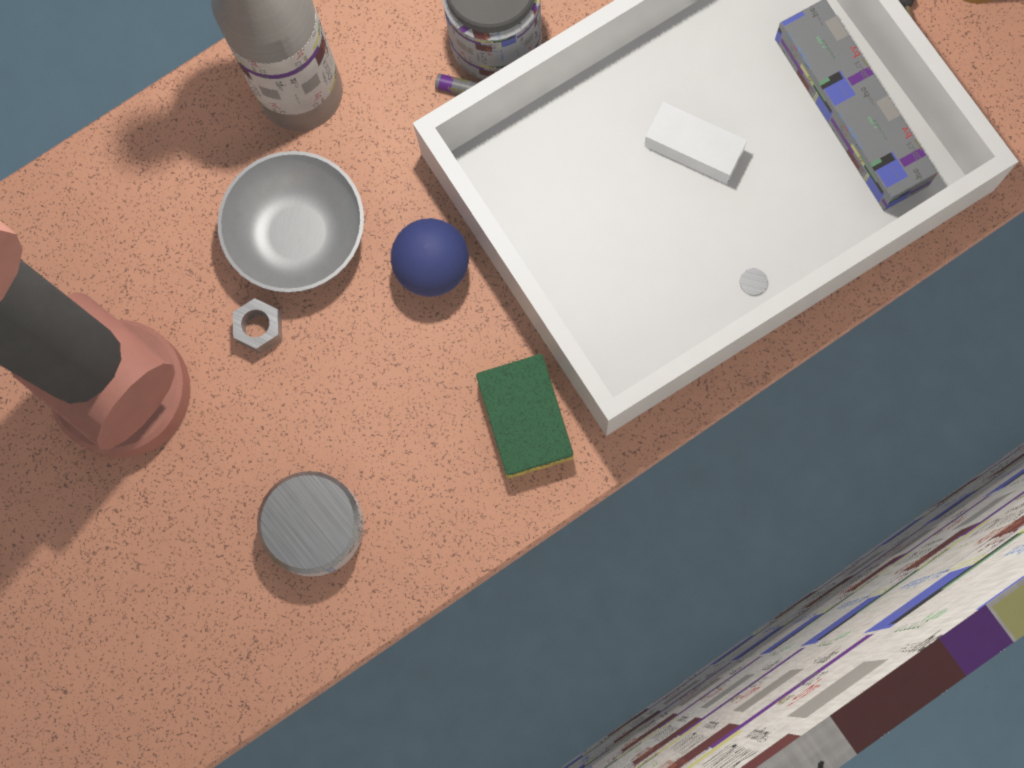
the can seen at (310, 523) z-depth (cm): 126
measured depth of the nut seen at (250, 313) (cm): 132
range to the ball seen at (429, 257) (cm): 127
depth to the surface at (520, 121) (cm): 136
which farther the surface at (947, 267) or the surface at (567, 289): surface at (947, 267)
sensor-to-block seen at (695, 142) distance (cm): 132
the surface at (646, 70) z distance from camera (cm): 136
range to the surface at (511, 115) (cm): 136
